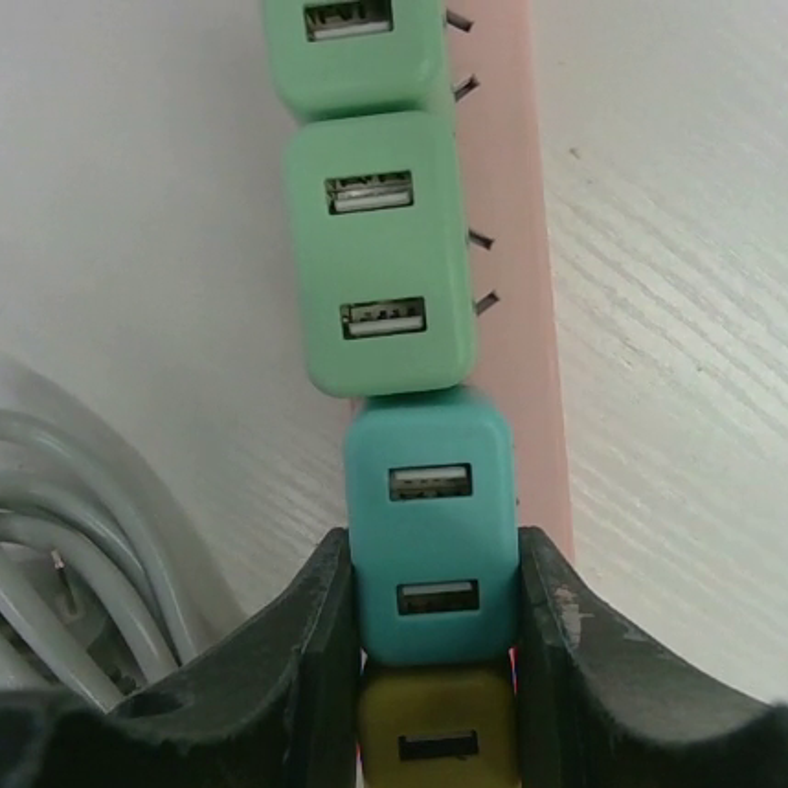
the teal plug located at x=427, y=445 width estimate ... 2.4 centimeters
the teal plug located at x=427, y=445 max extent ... 4.0 centimeters
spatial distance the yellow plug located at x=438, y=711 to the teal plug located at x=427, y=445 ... 4.0 centimeters
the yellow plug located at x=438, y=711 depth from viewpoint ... 11.7 centimeters
